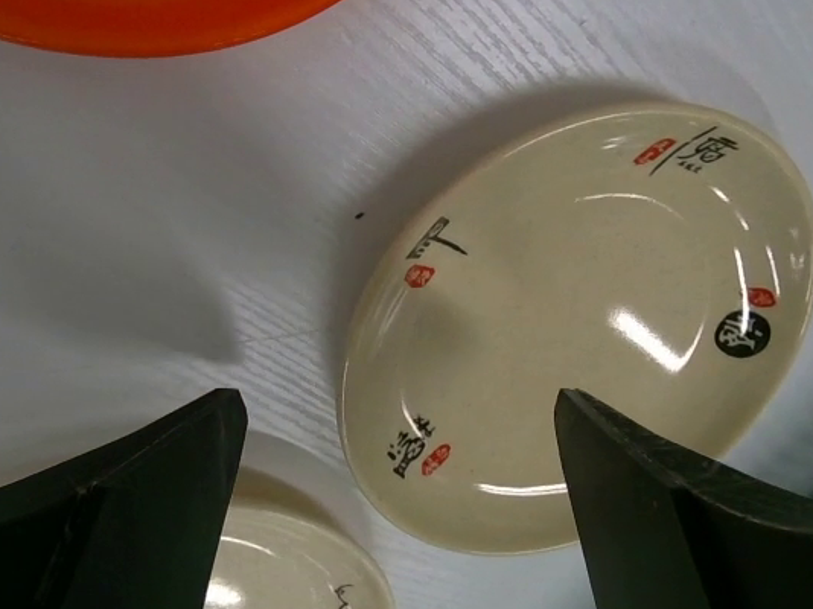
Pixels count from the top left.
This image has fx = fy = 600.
Question: How far to go forward till I'm level with the orange plate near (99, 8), in meters?
Answer: 0.03 m

Question: For alignment with the orange plate, is a left correction of the hand required?
Answer: yes

